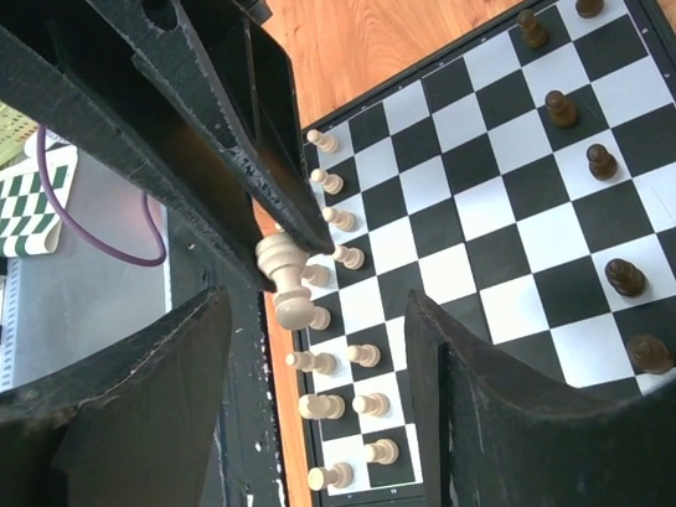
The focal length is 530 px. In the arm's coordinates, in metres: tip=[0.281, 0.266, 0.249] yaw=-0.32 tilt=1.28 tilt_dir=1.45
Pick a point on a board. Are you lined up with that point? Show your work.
Board: at (494, 227)
Going straight down, the gripper lands at: (526, 365)
Error right in the picture ~ -0.011 m
Error up in the picture ~ 0.090 m
Picture right, in the arm's axes = (cos(yaw), sin(yaw)) = (cos(-0.32), sin(-0.32)) = (0.949, -0.315)
Picture up, in the arm's axes = (-sin(yaw), cos(yaw)) = (0.315, 0.949)
Move = error right * picture right + error up * picture up = -0.011 * (0.949, -0.315) + 0.090 * (0.315, 0.949) = (0.018, 0.089) m
Target = tip + move = (0.281, 0.266) + (0.018, 0.089) = (0.299, 0.355) m
Distance to move = sqrt(0.018**2 + 0.089**2) = 0.091 m
Lined up (within 0.02 m)? 0.091 >= 0.02, so no
